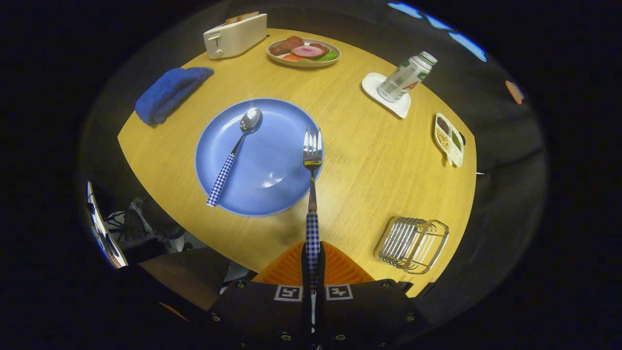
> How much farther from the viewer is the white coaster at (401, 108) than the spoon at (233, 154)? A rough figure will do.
103 mm
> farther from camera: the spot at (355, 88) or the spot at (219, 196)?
The spot at (355, 88)
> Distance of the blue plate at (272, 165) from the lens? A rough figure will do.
247 mm
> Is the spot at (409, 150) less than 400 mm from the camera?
Yes
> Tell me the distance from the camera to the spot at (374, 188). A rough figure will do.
281 mm
